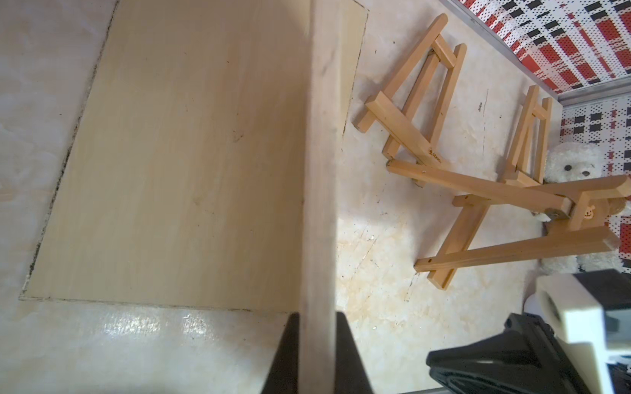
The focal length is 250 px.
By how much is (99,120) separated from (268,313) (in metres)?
0.292

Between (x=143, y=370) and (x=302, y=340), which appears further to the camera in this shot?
(x=143, y=370)

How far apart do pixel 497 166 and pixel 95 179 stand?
28.86 inches

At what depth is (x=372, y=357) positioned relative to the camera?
1.455ft

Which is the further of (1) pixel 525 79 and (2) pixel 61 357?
(1) pixel 525 79

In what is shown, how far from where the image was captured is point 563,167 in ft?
2.069

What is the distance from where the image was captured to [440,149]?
50.7cm

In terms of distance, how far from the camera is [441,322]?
0.519m

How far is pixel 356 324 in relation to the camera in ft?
1.399

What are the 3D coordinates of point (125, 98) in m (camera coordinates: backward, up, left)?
(-0.270, 0.100, 0.207)

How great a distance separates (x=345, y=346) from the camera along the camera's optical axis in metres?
0.078

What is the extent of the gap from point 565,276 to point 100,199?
16.39 inches

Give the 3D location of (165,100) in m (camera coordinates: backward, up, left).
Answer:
(-0.286, 0.104, 0.172)

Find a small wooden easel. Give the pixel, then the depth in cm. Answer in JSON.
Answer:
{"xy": [399, 127], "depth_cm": 39.8}

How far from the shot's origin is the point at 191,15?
0.966 ft

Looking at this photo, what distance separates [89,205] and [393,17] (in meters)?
0.517

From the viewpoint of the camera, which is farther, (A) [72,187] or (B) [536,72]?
(B) [536,72]

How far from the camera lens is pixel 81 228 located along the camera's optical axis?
262 millimetres

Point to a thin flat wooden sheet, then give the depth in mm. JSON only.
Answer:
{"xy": [184, 136], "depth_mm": 296}
